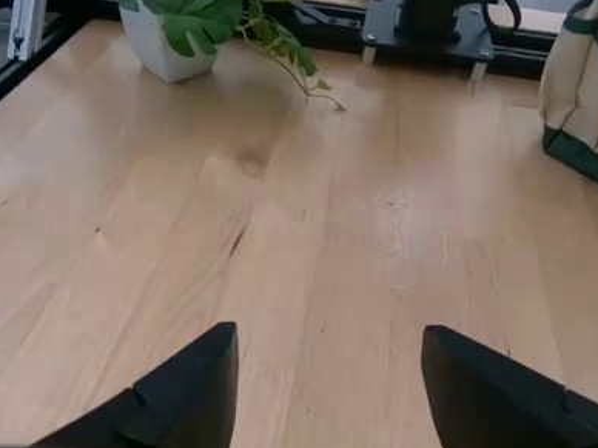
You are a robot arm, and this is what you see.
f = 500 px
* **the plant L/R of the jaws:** Left
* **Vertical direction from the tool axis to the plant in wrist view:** Up
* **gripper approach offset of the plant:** 288 mm
